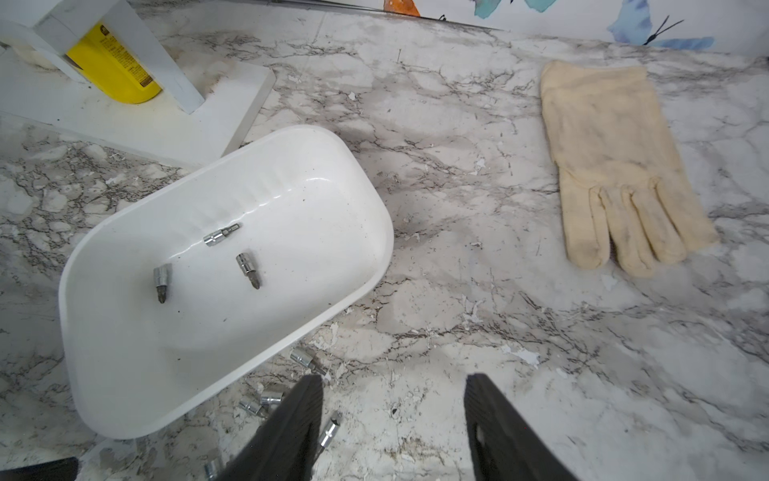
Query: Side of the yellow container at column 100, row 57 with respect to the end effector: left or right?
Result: left
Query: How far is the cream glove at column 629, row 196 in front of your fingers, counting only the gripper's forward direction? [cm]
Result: about 20.3 cm
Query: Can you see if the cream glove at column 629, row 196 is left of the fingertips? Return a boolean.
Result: false
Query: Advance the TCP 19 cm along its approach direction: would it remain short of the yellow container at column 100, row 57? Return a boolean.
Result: true
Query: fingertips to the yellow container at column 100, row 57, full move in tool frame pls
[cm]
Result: 29.4 cm left / 11.9 cm up / 25.6 cm forward
